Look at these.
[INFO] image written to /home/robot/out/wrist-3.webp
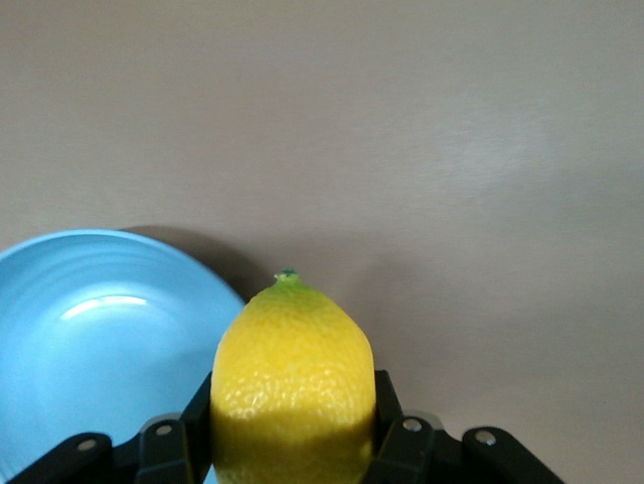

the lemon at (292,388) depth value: 110 mm
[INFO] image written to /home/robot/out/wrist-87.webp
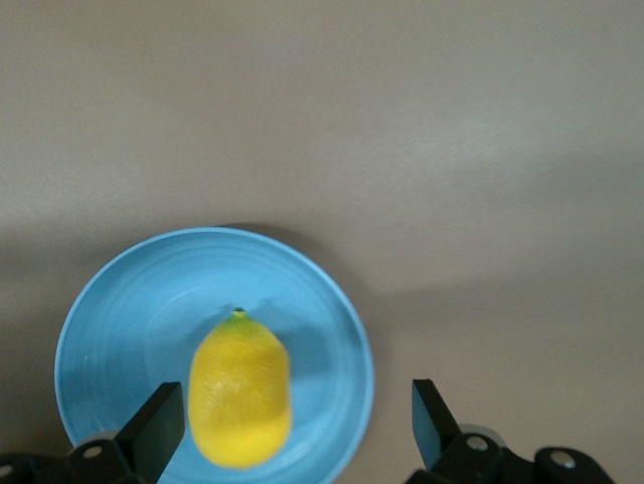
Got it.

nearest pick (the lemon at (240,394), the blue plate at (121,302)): the lemon
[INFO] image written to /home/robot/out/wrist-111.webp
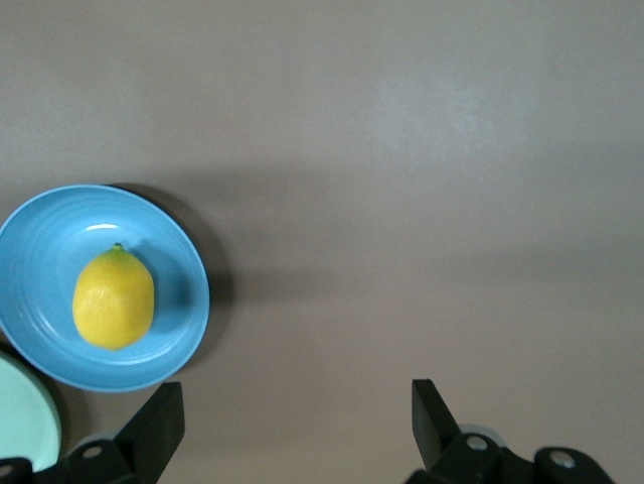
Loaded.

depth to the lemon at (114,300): 315 mm
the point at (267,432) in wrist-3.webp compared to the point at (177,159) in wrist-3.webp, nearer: the point at (267,432) in wrist-3.webp
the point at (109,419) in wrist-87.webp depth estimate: 254 mm
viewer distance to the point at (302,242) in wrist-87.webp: 262 mm
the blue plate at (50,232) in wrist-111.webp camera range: 353 mm
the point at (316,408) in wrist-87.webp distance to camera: 263 mm
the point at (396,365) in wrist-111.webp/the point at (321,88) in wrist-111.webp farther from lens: the point at (396,365) in wrist-111.webp
